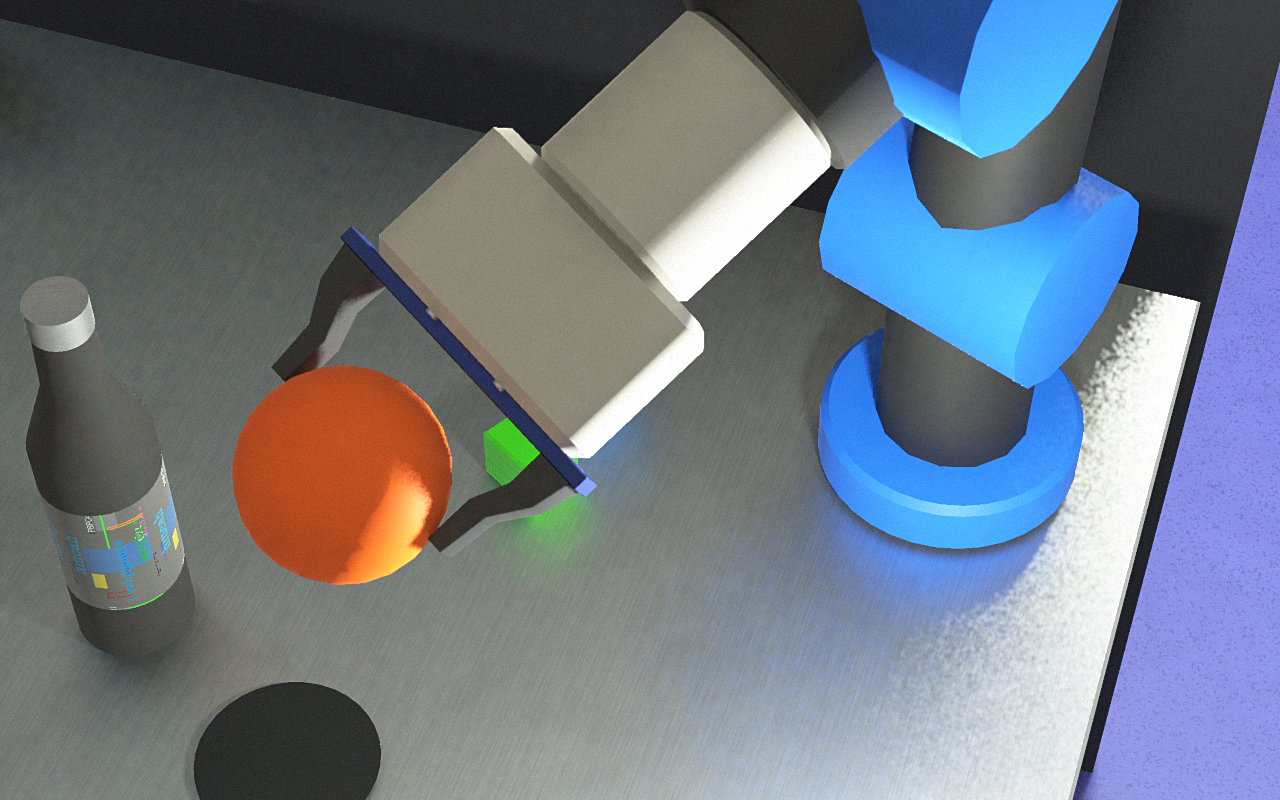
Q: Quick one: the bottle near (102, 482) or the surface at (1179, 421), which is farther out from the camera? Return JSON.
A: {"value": "surface at (1179, 421)"}
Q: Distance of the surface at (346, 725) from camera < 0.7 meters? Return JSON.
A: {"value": false}
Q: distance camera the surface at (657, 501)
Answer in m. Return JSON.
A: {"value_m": 1.30}
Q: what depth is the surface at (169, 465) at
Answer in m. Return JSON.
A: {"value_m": 1.31}
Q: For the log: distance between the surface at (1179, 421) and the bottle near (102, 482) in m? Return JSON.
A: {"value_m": 0.87}
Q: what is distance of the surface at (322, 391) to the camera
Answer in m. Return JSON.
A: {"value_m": 0.81}
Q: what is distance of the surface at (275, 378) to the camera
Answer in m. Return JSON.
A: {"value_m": 1.35}
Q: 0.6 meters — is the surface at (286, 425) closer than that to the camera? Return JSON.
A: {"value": false}
